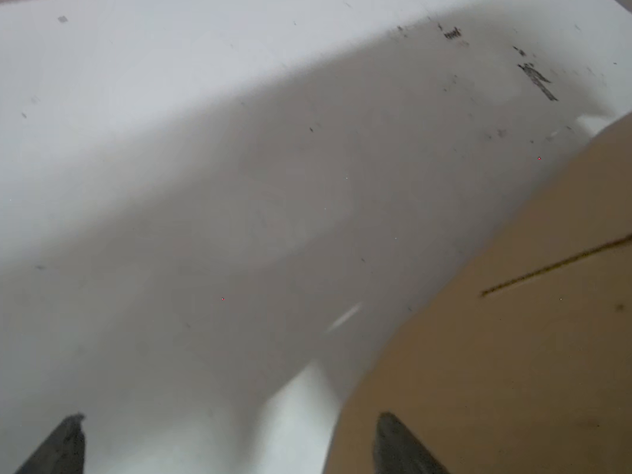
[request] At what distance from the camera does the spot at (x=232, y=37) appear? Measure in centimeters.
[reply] 29.5 centimeters
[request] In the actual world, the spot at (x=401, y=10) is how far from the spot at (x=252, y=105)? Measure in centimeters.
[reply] 21.7 centimeters
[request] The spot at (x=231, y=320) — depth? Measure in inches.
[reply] 8.1 inches
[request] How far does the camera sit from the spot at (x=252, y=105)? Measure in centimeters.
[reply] 27.3 centimeters
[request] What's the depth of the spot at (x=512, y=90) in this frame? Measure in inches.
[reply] 16.2 inches
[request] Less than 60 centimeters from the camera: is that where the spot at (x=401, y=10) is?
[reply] yes
